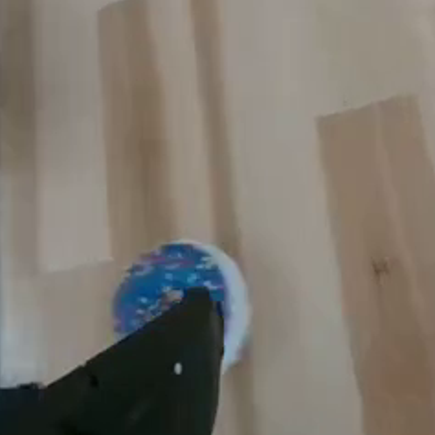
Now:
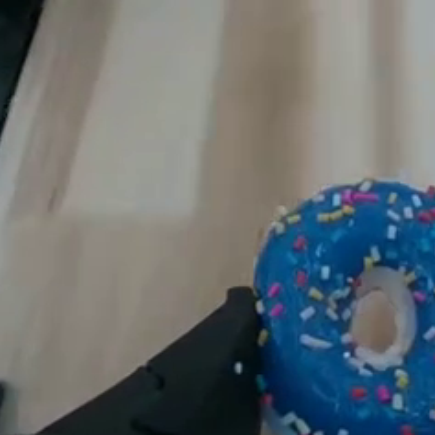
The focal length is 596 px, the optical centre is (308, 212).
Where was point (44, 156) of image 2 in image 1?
[21, 239]
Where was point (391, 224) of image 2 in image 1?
[177, 275]
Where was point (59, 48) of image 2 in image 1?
[9, 157]
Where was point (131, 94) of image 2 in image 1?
[59, 181]
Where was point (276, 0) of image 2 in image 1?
[134, 77]
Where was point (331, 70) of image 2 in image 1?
[178, 127]
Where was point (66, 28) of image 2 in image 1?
[10, 140]
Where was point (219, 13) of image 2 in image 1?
[100, 100]
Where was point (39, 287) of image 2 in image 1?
[40, 324]
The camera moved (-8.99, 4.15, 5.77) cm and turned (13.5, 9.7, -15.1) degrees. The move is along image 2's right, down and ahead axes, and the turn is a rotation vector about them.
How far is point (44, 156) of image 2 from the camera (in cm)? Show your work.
In image 1: (21, 239)
Lens distortion: small
With the camera's turn undone = (21, 239) rotated by (-13.5, -9.7, 15.1) degrees = (-141, 291)
Shift in x = -141 - 44 = -185 px
Pixels from centre = -141 - 308 = -449 px
Depth = (focal length × move right - pixels from centre × move ahead) / shift = (596 × (-8.99) - (-449) × 5.77) / (-185) = (-5358.04 - (-2590.73)) / (-185) = -2767.31 / (-185) = 15.0 cm
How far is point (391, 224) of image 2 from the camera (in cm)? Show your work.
In image 1: (177, 275)
Lens distortion: small
With the camera's turn undone = (177, 275) rotated by (-13.5, -9.7, 15.1) degrees = (24, 374)
Shift in x = 24 - 391 = -367 px
Pixels from centre = 24 - 308 = -284 px
Depth = (focal length × move right - pixels from centre × move ahead) / shift = (596 × (-8.99) - (-284) × 5.77) / (-367) = (-5358.04 - (-1638.68)) / (-367) = -3719.36 / (-367) = 10.1 cm
